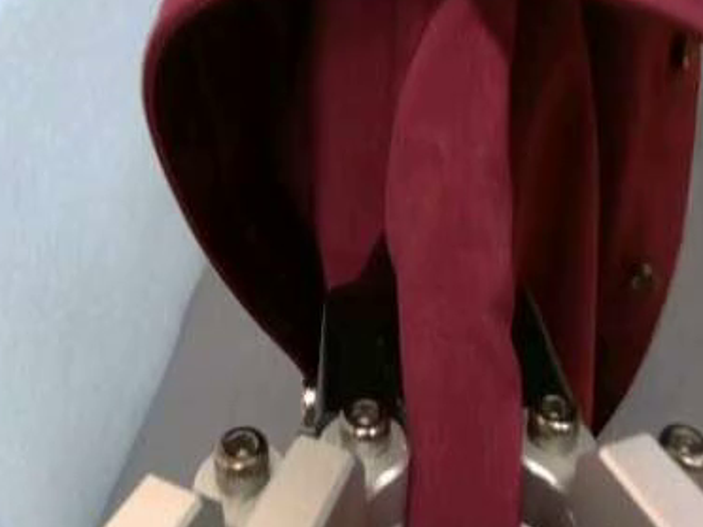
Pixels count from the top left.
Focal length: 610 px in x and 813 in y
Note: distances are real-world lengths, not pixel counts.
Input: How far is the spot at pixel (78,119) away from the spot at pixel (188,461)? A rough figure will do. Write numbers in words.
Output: twenty-nine centimetres
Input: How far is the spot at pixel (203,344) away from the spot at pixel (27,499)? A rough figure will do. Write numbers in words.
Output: twenty-three centimetres
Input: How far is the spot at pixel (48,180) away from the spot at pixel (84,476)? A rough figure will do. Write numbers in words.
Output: twenty-three centimetres
